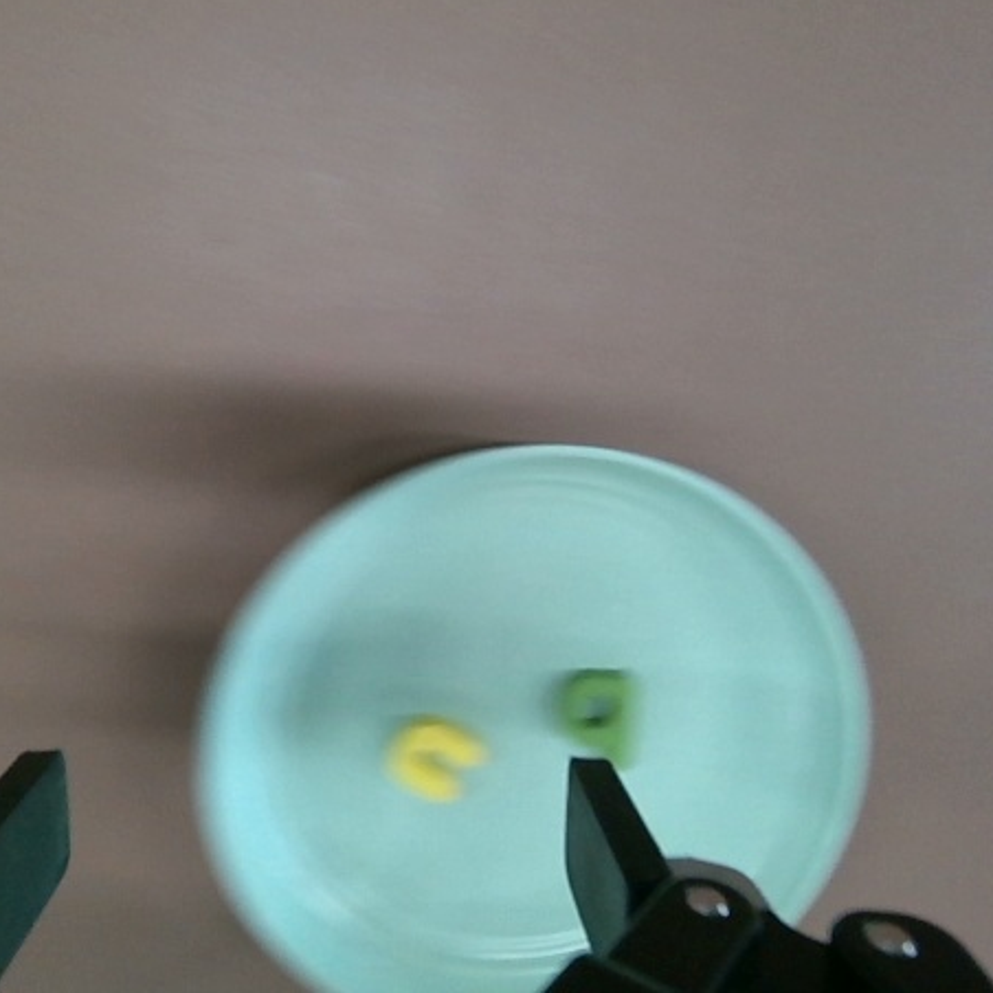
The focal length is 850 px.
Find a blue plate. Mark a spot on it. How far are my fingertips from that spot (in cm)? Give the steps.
Where the fingertips would meet: pixel (325, 778), depth: about 16.4 cm
Blue plate: pixel (486, 576), depth: about 26.1 cm
Forward = object depth - fingertip depth = 26.1 - 16.4 = 9.7 cm
Right of the fingertips: about 4.3 cm
Down from the fingertips: about -2.7 cm
Total distance = sqrt(forward^2 + right^2 + down^2) = sqrt(9.7^2 + 4.3^2 + (-2.7)^2) = 10.9 cm
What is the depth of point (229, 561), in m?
0.266
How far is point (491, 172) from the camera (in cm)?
24.8
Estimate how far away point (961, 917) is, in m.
0.293
